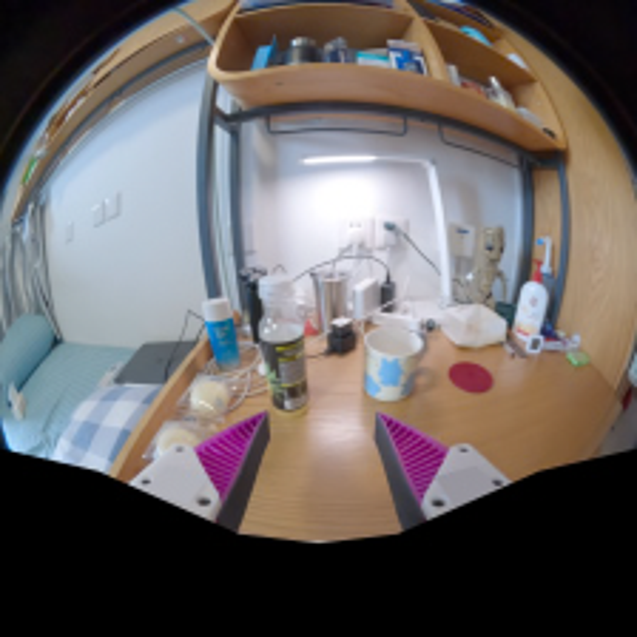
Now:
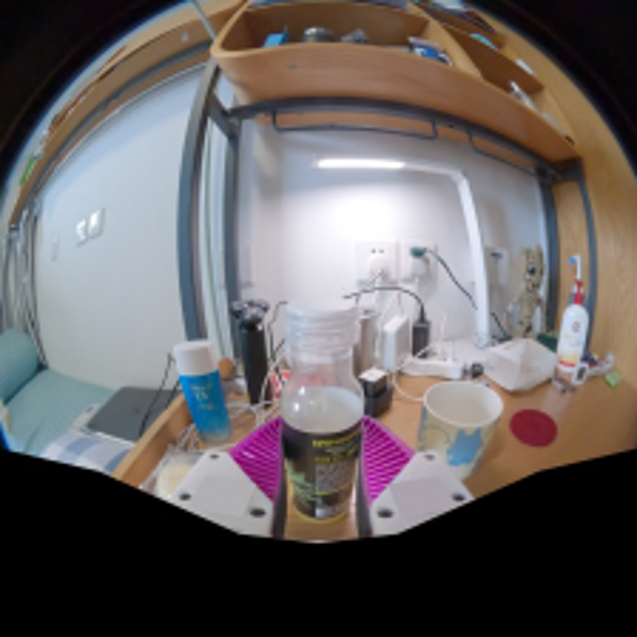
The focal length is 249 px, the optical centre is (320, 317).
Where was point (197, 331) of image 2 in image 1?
[215, 291]
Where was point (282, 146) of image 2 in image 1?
[277, 139]
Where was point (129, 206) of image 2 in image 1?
[145, 190]
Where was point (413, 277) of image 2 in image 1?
[385, 246]
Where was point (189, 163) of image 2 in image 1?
[203, 170]
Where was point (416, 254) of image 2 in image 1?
[388, 228]
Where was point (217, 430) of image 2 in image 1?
[230, 361]
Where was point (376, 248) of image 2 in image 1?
[354, 223]
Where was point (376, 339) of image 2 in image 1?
[348, 296]
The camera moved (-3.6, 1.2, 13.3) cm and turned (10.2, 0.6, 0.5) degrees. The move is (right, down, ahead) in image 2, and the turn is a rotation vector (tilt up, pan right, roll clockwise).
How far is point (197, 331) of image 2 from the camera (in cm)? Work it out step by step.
Match in image 1: (215, 291)
Lens distortion: too large to triangulate
Estimated depth ≈ 30.0 cm
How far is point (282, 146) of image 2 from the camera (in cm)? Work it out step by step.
Match in image 1: (277, 139)
Lens distortion: too large to triangulate
Estimated depth ≈ 43.7 cm
